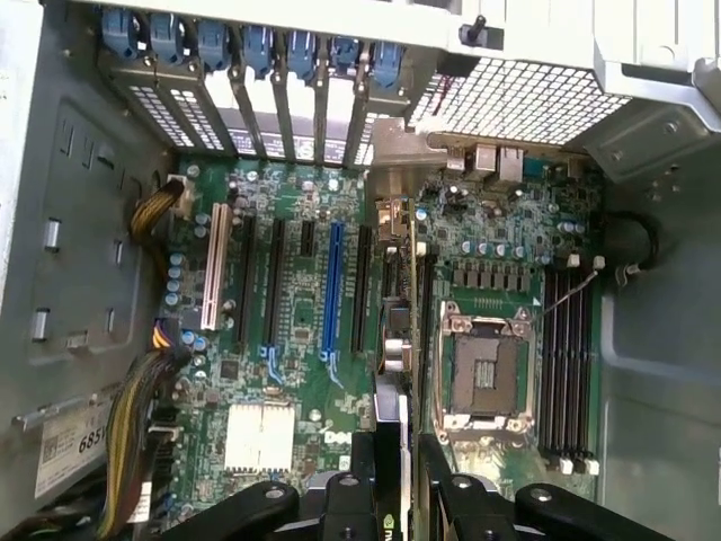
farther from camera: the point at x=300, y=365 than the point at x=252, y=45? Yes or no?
Yes.
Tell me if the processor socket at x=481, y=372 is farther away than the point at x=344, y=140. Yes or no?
Yes.
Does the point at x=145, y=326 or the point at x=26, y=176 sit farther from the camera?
point at x=145, y=326
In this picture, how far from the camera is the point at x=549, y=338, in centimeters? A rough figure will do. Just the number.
33
